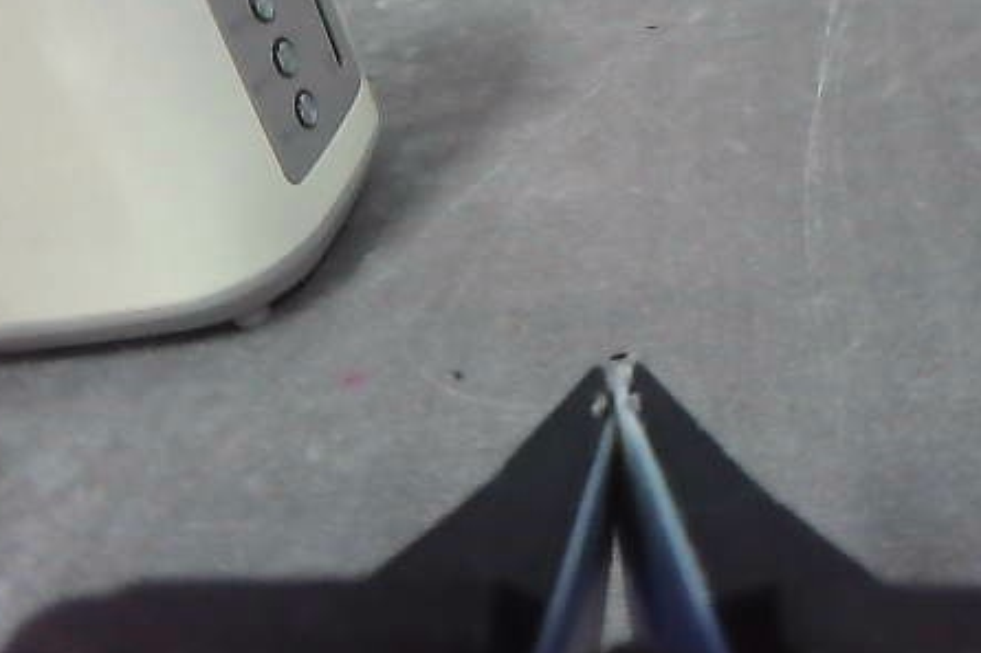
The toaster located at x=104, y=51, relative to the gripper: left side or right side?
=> left
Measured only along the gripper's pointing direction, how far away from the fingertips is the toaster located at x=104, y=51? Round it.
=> about 18 cm
